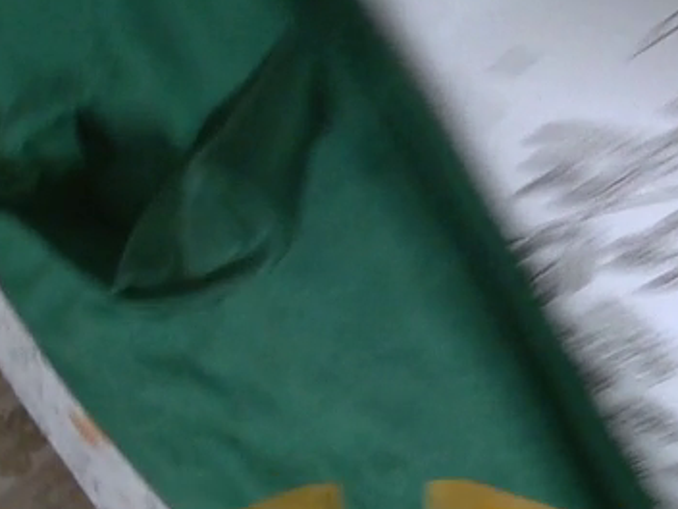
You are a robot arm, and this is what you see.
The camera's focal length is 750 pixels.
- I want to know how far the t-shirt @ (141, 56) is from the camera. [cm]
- 20.6 centimetres.
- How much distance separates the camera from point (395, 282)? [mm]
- 175 millimetres.
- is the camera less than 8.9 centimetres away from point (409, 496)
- No.
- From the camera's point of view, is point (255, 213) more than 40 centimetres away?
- No.
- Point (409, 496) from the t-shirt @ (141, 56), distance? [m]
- 0.144 metres.
